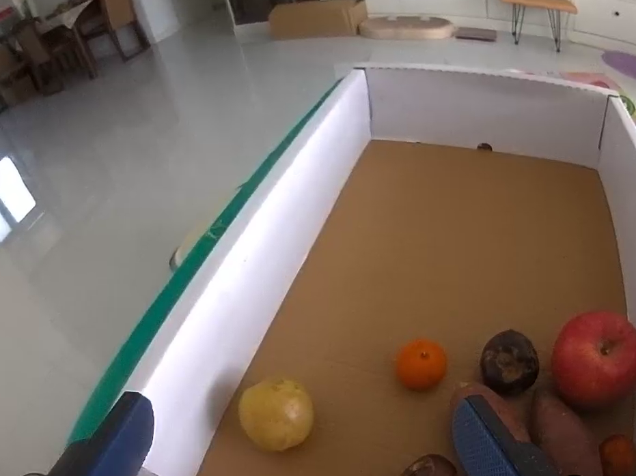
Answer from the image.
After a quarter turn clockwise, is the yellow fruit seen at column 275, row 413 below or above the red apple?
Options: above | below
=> above
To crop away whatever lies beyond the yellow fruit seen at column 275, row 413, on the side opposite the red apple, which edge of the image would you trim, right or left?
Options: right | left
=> left
